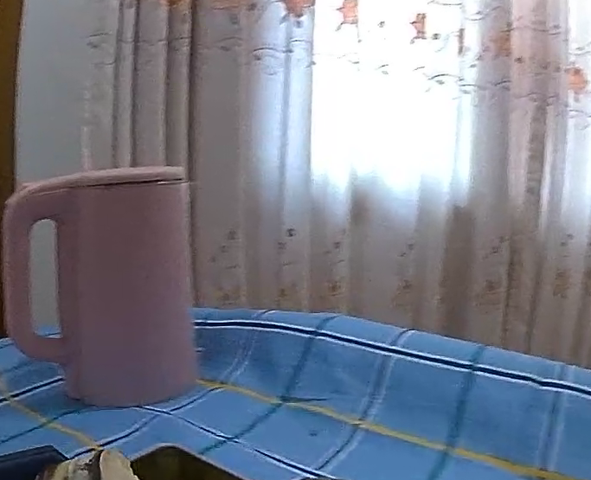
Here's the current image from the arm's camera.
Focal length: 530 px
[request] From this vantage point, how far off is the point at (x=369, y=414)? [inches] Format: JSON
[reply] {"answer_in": 16.6}
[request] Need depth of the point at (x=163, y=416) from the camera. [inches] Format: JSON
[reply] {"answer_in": 17.0}
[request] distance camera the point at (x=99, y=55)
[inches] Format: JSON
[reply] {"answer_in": 37.4}
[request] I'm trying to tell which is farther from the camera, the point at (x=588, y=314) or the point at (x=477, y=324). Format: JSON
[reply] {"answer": "point at (x=588, y=314)"}
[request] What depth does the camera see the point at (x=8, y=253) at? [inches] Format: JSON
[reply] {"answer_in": 16.4}
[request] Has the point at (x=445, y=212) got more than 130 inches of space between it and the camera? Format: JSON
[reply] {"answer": false}
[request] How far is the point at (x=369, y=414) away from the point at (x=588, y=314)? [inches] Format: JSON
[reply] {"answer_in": 63.1}
